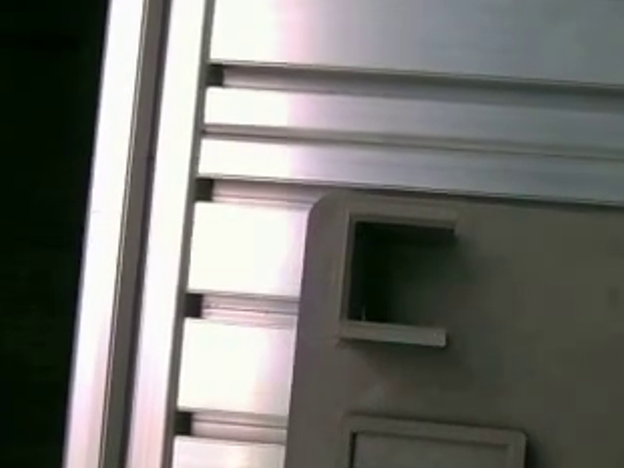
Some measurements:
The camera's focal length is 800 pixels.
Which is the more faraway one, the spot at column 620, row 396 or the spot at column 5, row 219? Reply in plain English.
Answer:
Between the spot at column 5, row 219 and the spot at column 620, row 396, the one that lies farther from the camera is the spot at column 5, row 219.
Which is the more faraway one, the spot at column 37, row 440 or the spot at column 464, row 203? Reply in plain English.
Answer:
Between the spot at column 464, row 203 and the spot at column 37, row 440, the one that lies farther from the camera is the spot at column 37, row 440.
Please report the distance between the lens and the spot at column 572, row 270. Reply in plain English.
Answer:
Along the camera's viewing axis, the spot at column 572, row 270 is 25.2 cm out.
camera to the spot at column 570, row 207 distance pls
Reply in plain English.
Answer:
Seen from the camera, the spot at column 570, row 207 lies at a depth of 26.2 cm.
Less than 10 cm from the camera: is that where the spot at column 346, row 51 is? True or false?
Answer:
False
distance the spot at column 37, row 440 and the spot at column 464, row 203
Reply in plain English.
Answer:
The real-world distance between the spot at column 37, row 440 and the spot at column 464, row 203 is approximately 104.7 cm.
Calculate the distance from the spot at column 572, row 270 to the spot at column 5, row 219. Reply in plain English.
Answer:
The straight-line distance between the spot at column 572, row 270 and the spot at column 5, row 219 is 110.2 cm.
